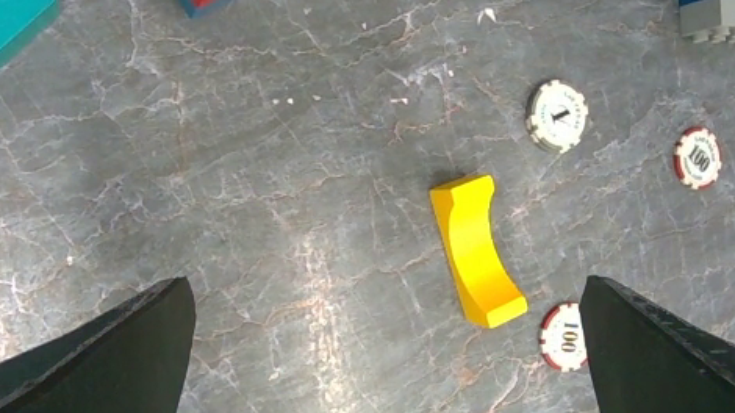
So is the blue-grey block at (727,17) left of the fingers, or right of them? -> The answer is right.
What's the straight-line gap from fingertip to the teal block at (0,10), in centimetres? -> approx 20.7 cm
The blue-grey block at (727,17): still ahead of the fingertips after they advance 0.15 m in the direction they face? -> yes
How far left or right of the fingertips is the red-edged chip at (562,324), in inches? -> For the red-edged chip at (562,324): 3.9 in right.
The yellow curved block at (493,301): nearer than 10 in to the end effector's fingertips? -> yes
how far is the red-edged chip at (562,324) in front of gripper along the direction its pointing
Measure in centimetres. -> It's 11.7 cm.
